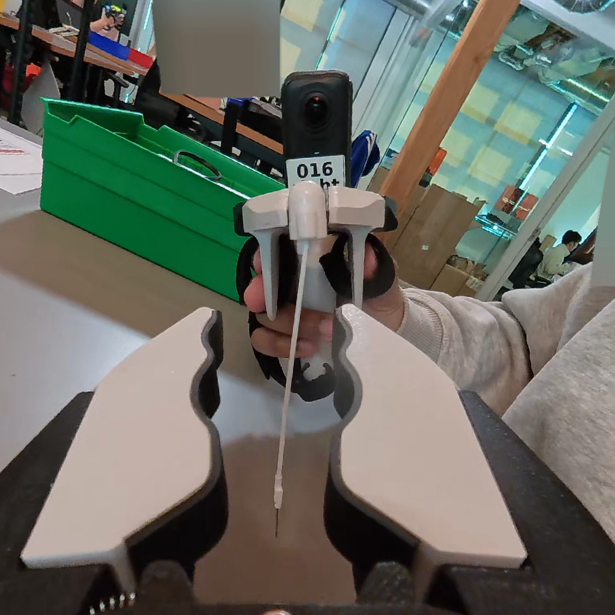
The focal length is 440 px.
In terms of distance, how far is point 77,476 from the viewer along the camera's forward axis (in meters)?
0.070

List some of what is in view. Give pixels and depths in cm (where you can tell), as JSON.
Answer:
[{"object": "green bin", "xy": [123, 192], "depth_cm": 41.7}, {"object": "thin white stem", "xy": [290, 384]}, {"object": "grey sleeve", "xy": [468, 344], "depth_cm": 37.2}]

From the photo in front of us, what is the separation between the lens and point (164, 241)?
43.5cm

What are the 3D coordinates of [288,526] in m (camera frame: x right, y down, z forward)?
(-0.011, 0.118, 0.226)

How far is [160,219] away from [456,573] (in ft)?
1.373

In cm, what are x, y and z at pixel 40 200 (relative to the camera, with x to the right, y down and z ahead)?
(-26.8, -10.5, 43.2)

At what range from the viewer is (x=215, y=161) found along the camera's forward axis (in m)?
0.597

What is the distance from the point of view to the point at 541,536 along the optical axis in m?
0.064

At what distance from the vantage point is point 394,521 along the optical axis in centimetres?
6.5

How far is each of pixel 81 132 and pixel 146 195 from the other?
75 millimetres

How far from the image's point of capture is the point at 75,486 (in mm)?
68

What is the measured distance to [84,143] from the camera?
40.2cm

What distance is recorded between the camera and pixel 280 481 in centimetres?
20.9
